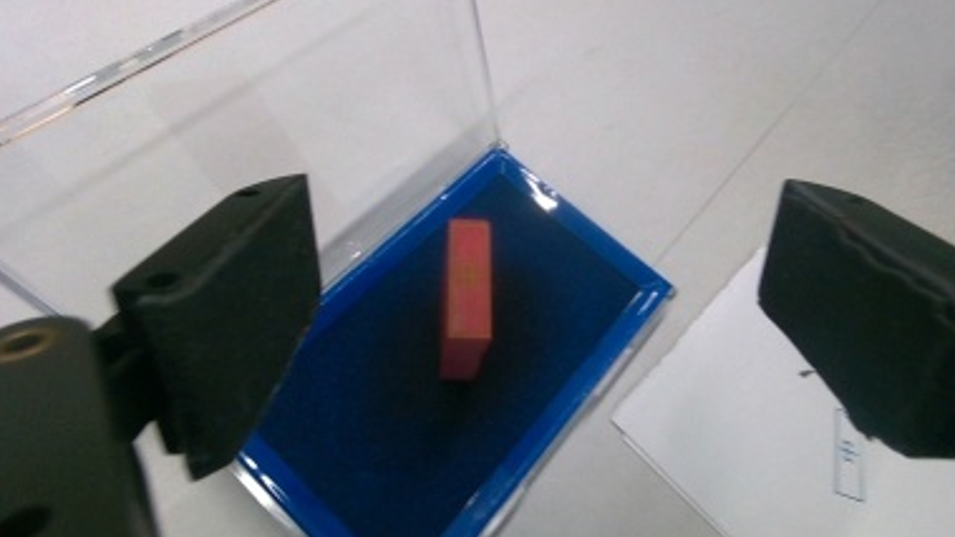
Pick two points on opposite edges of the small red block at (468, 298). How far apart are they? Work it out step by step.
True size ≈ 1.2 cm
Opposite edges: (445, 297), (493, 300)
Size in pixels = √((493 − 445)² + (300 − 297)²) = 48 px
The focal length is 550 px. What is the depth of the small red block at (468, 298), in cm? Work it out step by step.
Depth = focal length × true size / size in pixels = 550 × 1.2 / 48 = 13.8 cm
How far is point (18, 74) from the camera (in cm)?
20.7
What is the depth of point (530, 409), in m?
0.165
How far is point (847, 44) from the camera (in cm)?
29.4
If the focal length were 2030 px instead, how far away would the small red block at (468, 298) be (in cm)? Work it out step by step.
Depth = focal length × true size / size in pixels = 2030 × 1.2 / 48 = 50.8 cm
